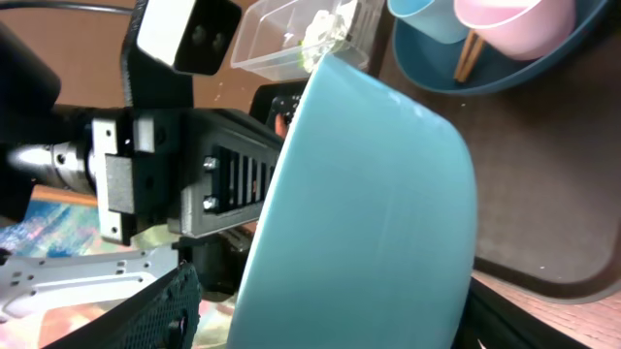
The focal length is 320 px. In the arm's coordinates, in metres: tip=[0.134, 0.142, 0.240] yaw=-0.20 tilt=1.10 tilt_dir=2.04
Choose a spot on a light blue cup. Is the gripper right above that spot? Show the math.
Light blue cup: at (356, 280)
Where the gripper would land: (553, 288)
Offset right in the picture ≈ 0.033 m (as if seen from straight overhead; perspective puts the point's pixel left of the landing spot)
Offset up in the picture ≈ 0.002 m
Picture right, in the arm's axes = (cos(yaw), sin(yaw)) = (cos(-0.20), sin(-0.20)) = (0.980, -0.199)
Picture up, in the arm's axes = (-sin(yaw), cos(yaw)) = (0.199, 0.980)
Move = offset right * picture right + offset up * picture up = 0.033 * (0.980, -0.199) + 0.002 * (0.199, 0.980) = (0.033, -0.005) m
Goal = tip + move = (0.134, 0.142) + (0.033, -0.005) = (0.167, 0.137) m
Length of the move = sqrt(0.033^2 + (-0.005)^2) = 0.033 m
Lined up (within 0.02 m)? 0.033 >= 0.02, so no
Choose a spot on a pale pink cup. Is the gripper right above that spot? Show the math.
Pale pink cup: at (525, 27)
Where the gripper would land: (553, 288)
Offset right in the picture ≈ 0.039 m (as if seen from straight overhead; perspective puts the point's pixel left of the landing spot)
Offset up in the picture ≈ 0.190 m
Picture right, in the arm's axes = (cos(yaw), sin(yaw)) = (cos(-0.20), sin(-0.20)) = (0.980, -0.199)
Picture up, in the arm's axes = (-sin(yaw), cos(yaw)) = (0.199, 0.980)
Move = offset right * picture right + offset up * picture up = 0.039 * (0.980, -0.199) + 0.190 * (0.199, 0.980) = (0.076, 0.178) m
Goal = tip + move = (0.134, 0.142) + (0.076, 0.178) = (0.210, 0.320) m
Length of the move = sqrt(0.076^2 + 0.178^2) = 0.194 m
Lined up (within 0.02 m)? 0.194 >= 0.02, so no
